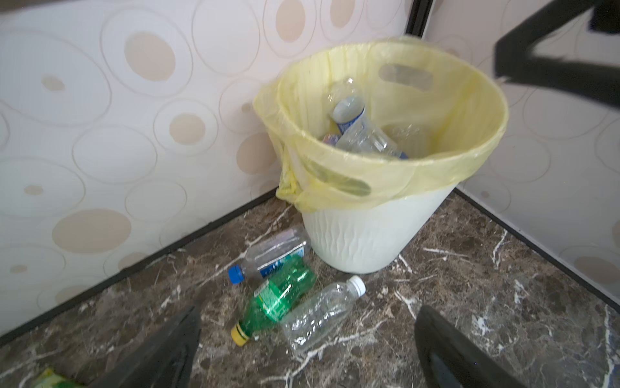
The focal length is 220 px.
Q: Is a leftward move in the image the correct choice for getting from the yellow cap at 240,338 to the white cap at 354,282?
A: no
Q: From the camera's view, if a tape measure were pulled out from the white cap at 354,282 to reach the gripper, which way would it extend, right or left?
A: left
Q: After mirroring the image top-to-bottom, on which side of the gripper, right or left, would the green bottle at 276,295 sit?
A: left
